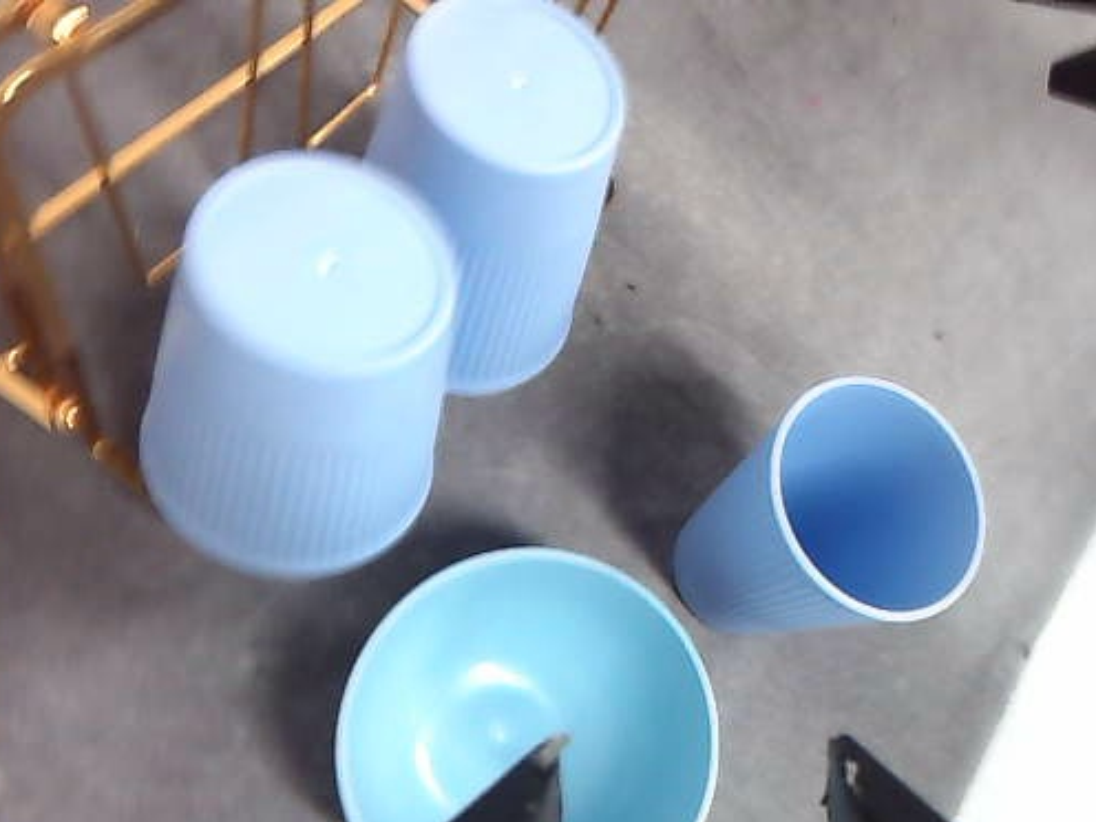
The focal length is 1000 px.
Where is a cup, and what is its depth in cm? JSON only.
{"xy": [840, 515], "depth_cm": 39.3}
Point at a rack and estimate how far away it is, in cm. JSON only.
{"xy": [62, 246], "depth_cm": 34.7}
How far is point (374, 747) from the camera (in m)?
0.306
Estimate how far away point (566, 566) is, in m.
0.337
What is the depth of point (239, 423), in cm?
23.5
